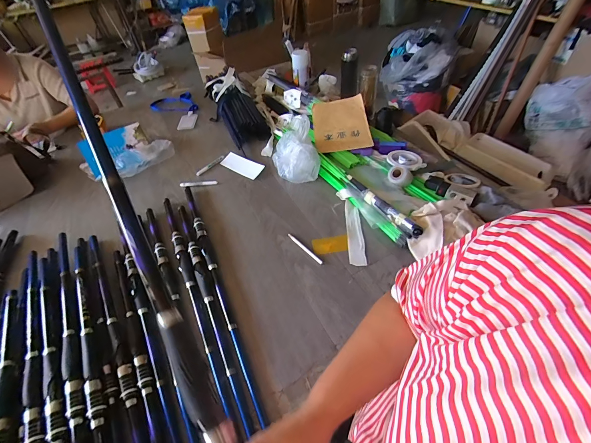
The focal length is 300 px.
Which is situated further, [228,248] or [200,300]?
[228,248]

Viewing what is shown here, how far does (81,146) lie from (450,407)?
1238 mm

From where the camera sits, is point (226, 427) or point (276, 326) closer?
point (226, 427)

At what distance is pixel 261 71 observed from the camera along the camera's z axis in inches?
62.37

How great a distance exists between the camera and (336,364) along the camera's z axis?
0.347 meters

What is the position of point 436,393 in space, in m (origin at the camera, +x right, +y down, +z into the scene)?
(0.107, 0.131, 0.225)

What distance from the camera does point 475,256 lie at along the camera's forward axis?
0.259 meters

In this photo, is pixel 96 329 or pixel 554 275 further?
pixel 96 329

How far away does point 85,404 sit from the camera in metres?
0.506

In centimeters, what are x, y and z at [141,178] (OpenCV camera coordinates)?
(-51.7, -14.5, 98.9)

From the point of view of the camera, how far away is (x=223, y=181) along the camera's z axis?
97.3 centimetres

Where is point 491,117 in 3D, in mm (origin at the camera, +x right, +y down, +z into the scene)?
(1492, -795, 2255)

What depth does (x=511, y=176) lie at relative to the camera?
1.196 meters

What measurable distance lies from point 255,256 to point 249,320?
171 mm

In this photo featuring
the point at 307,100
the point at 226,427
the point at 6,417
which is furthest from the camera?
the point at 307,100

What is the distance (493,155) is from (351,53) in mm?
734

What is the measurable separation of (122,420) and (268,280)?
1.189ft

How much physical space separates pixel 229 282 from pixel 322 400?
42.2cm

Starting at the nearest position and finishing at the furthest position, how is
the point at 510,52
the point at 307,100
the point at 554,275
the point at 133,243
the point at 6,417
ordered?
the point at 554,275 < the point at 133,243 < the point at 6,417 < the point at 307,100 < the point at 510,52

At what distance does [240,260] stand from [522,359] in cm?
61.7

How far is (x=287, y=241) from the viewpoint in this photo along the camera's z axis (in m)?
0.770

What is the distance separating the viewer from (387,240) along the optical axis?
74.4 cm

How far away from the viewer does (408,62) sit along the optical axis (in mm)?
2428
